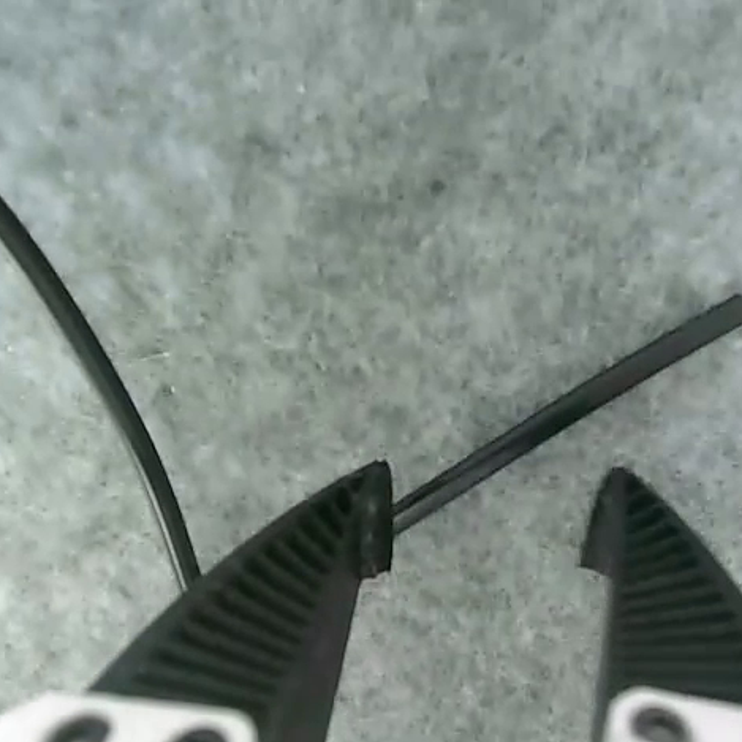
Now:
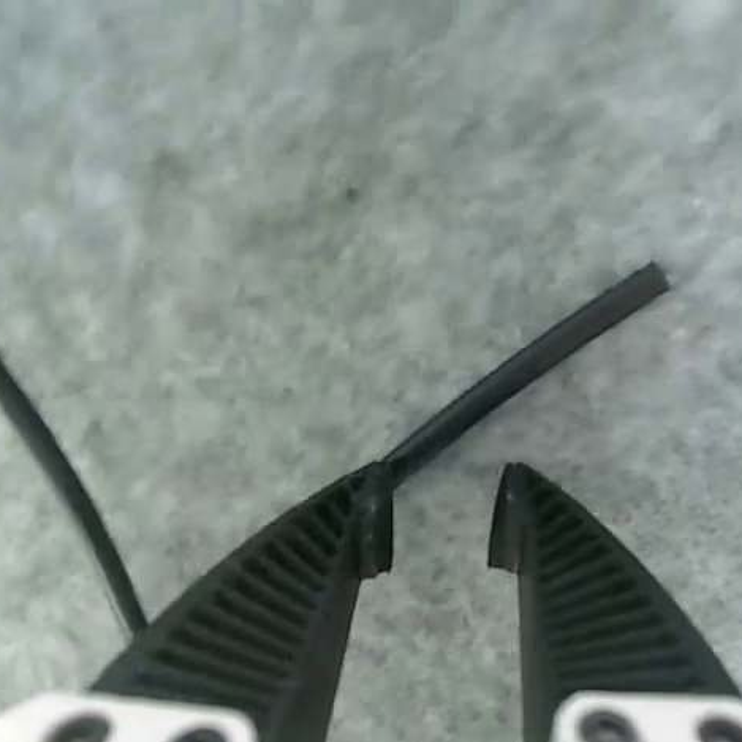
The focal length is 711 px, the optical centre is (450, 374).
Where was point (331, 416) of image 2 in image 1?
[396, 398]
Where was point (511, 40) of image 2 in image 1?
[606, 49]
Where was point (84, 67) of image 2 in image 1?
[185, 40]
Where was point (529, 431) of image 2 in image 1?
[585, 426]
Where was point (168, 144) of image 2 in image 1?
[261, 123]
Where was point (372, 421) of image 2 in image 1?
[437, 406]
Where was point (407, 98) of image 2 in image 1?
[499, 97]
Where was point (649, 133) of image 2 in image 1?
[730, 150]
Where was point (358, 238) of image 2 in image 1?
[438, 228]
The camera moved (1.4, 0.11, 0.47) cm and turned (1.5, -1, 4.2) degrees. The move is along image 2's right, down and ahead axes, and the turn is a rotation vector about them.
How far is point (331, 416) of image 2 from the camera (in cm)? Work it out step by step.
Match in image 1: (396, 398)
Lens distortion: small
Without the rotation = (396, 398) rotated by (-1.5, 1, -4.2) degrees = (411, 420)
Parallax in x = 411 − 331 = 80 px
Pixels from centre = 411 − 450 = -39 px
Depth = (focal length × move right − pixels from centre × move ahead) / parallax = (711 × 1.4 − (-39) × 0.47) / 80 = (995.4 − (-18.33)) / 80 = 1013.73 / 80 = 12.7 cm
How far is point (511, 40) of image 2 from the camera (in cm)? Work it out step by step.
Match in image 1: (606, 49)
Lens distortion: small
Without the rotation = (606, 49) rotated by (-1.5, 1, -4.2) degrees = (594, 59)
Parallax in x = 594 − 511 = 83 px
Pixels from centre = 594 − 450 = 144 px
Depth = (focal length × move right − pixels from centre × move ahead) / parallax = (711 × 1.4 − 144 × 0.47) / 83 = (995.4 − 67.68) / 83 = 927.72 / 83 = 11.2 cm
